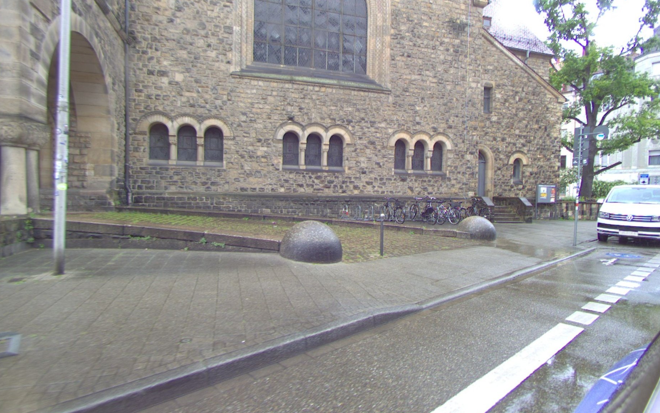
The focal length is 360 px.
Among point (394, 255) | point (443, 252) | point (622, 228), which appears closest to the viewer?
point (394, 255)

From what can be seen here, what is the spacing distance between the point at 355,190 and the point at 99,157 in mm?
9922

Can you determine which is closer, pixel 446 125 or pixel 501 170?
pixel 446 125

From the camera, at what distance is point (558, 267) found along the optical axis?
7748 mm

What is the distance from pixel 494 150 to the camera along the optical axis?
19.5m

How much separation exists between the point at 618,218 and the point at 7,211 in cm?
1626

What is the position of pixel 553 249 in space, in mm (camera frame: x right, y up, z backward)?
(6172, -1130, -9935)

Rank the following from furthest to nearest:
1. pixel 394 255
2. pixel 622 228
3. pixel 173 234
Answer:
pixel 622 228 > pixel 394 255 > pixel 173 234

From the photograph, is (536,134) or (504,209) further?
(536,134)

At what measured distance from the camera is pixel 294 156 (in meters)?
15.8

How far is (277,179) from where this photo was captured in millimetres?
15183

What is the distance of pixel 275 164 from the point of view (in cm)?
1516

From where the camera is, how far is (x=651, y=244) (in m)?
11.3

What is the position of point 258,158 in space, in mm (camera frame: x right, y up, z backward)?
(-3005, 1937, -14862)

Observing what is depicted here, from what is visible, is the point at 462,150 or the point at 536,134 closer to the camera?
the point at 462,150

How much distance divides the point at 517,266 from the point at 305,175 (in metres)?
9.72

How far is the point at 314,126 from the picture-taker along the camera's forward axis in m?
15.6

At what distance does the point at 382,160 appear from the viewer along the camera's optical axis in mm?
16542

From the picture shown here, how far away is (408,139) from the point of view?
16892mm

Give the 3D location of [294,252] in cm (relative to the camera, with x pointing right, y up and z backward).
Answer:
(-69, -85, -687)

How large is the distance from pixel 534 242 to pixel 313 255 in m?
7.95

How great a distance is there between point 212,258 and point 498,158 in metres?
17.5

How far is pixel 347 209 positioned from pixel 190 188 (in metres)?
6.51
